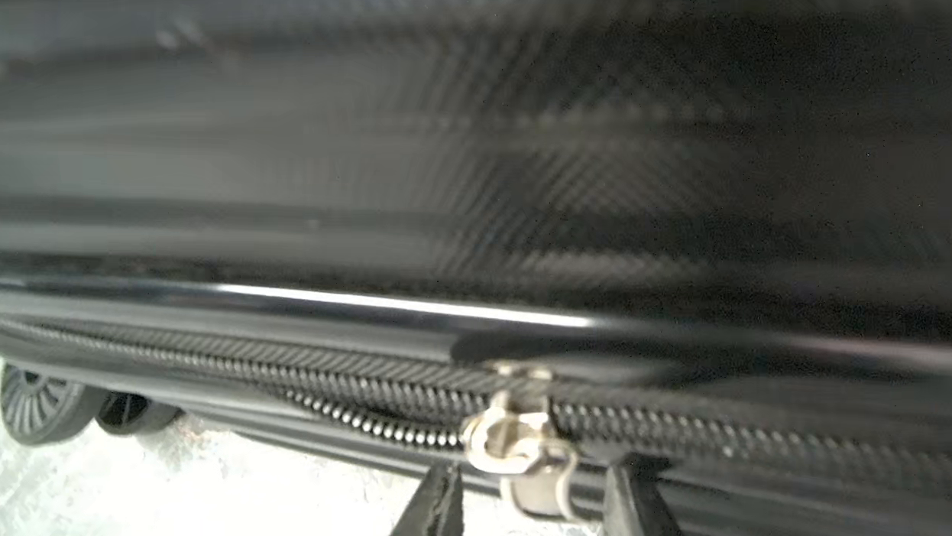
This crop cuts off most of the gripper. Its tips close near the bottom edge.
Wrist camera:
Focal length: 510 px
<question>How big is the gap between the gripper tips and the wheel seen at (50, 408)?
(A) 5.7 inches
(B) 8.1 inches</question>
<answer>B</answer>
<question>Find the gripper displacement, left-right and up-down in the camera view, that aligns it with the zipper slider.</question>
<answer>left: 0.1 inches and up: 0.5 inches</answer>
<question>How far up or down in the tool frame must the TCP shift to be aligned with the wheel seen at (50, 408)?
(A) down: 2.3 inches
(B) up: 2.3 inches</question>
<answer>A</answer>
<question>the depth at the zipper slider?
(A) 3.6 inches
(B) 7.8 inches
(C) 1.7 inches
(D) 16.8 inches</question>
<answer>A</answer>
